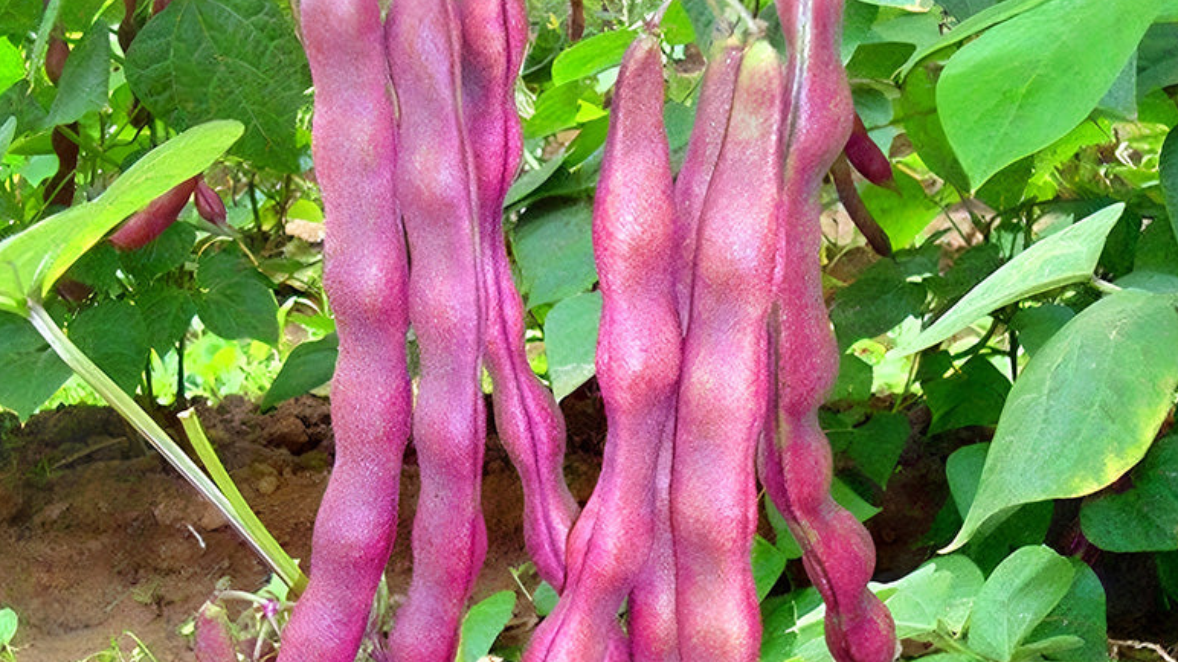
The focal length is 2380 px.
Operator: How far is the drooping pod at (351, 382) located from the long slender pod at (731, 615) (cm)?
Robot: 6.9cm
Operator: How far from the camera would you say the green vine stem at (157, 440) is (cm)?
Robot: 40.7cm
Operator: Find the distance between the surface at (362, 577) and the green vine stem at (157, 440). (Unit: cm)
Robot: 5.8cm
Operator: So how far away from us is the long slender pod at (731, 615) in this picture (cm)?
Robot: 36.7cm
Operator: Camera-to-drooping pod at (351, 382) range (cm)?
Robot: 36.7cm
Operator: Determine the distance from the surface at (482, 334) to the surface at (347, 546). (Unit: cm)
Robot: 3.9cm
